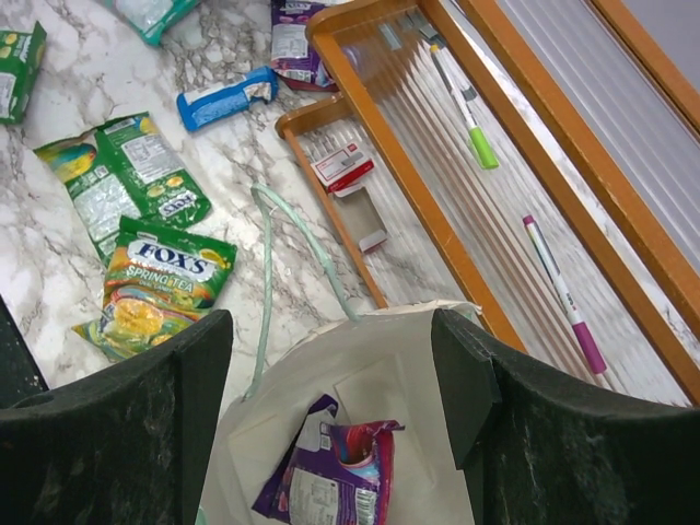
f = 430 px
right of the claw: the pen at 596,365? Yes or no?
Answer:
Yes
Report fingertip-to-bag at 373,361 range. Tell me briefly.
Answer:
Approximately 13.3 inches.
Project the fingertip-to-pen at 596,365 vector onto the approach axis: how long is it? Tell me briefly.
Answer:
2.8 inches ahead.
